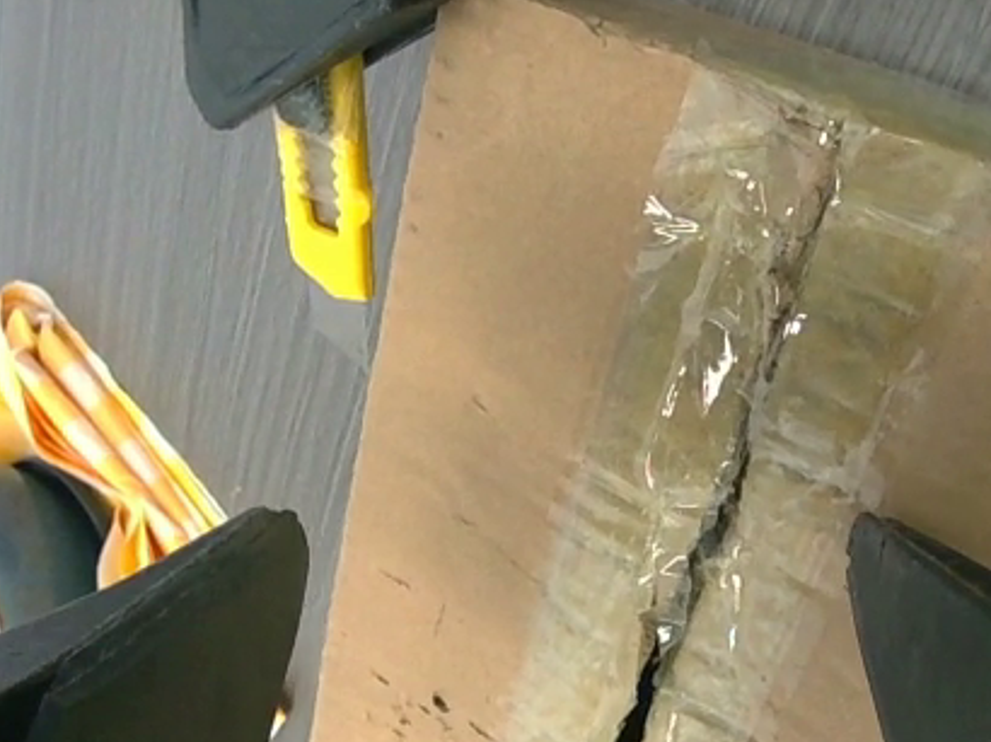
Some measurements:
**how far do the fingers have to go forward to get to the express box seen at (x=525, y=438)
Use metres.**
That'd be 0.031 m.

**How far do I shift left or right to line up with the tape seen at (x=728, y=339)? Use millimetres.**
25 mm to the right, more or less.

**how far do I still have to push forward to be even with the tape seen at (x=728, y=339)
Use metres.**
Roughly 0.026 m.

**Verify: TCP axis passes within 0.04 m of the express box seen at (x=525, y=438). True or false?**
True.

